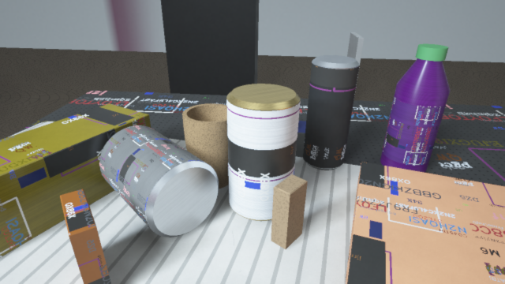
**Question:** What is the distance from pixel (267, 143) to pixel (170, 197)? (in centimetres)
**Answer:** approx. 9.3 cm

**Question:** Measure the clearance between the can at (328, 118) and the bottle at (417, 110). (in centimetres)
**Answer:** approx. 5.0 cm

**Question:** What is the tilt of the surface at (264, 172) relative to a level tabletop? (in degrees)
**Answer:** approx. 90 deg

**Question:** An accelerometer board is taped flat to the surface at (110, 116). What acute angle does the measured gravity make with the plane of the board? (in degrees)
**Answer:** approx. 90 deg

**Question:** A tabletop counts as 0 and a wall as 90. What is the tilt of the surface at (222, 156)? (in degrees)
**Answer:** approx. 86 deg

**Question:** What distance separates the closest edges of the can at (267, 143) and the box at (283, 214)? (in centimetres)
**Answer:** approx. 1.2 cm

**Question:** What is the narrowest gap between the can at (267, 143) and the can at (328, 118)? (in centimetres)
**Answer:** approx. 6.5 cm

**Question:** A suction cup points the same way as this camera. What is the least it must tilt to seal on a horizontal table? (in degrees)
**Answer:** approx. 64 deg

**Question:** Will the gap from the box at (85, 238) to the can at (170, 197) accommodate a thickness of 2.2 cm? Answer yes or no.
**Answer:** yes

